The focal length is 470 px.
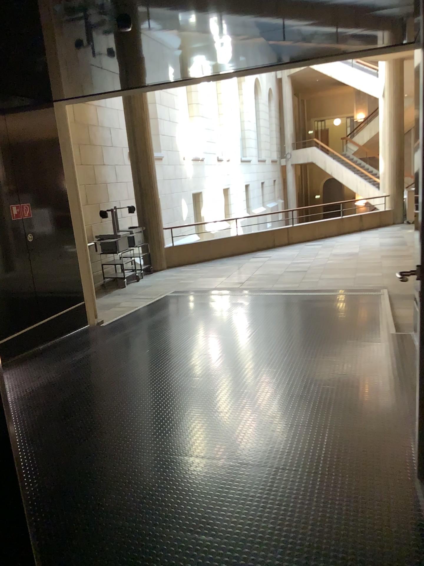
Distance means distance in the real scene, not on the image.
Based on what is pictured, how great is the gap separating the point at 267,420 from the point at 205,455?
60 cm

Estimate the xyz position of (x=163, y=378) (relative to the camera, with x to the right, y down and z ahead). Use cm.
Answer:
(-41, 88, 407)

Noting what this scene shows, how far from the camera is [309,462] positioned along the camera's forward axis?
8.61 feet

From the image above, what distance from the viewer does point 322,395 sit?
3.49m

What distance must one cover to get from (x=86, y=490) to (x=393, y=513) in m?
1.52

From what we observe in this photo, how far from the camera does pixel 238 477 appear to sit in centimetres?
252

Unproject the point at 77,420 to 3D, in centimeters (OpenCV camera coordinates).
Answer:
(-95, 101, 333)

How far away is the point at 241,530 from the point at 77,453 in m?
1.21

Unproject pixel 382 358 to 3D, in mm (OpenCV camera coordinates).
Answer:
(1463, 696, 4020)

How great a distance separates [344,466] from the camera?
2553 mm

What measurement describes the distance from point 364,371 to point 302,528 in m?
1.95

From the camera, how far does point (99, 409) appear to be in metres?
3.51

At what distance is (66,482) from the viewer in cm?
256

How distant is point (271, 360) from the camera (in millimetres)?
4270

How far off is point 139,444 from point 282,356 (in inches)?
71.4

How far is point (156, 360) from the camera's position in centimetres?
439

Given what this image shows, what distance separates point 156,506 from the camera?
2.32m
